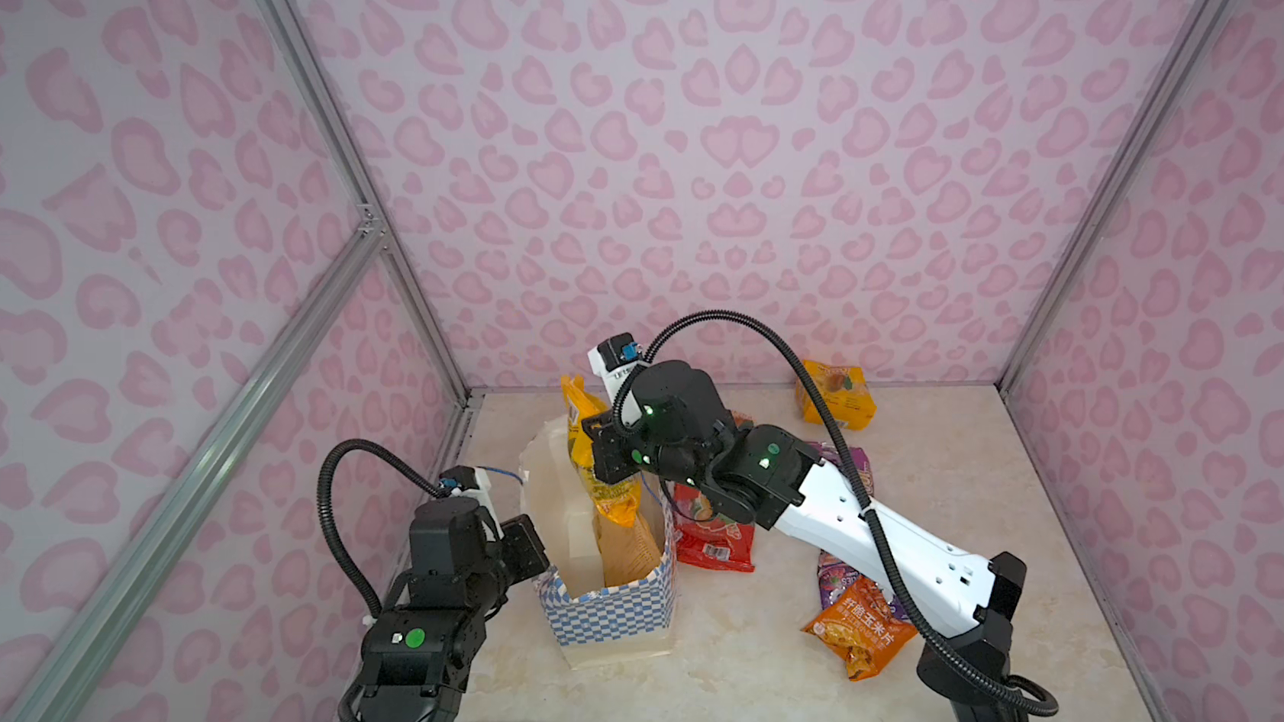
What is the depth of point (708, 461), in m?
0.503
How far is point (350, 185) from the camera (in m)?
0.875
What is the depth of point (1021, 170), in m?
0.919
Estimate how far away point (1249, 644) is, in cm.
73.9
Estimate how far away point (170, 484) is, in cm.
59.9
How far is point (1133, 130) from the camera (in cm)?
85.9
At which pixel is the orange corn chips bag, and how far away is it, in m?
(861, 625), 0.851 m
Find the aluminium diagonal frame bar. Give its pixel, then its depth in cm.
(142, 571), 53.2 cm
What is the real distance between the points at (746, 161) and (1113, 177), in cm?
58.1
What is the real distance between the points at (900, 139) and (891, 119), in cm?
3.3
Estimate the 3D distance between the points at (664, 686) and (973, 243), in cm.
91.6
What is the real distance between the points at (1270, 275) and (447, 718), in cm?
102.8
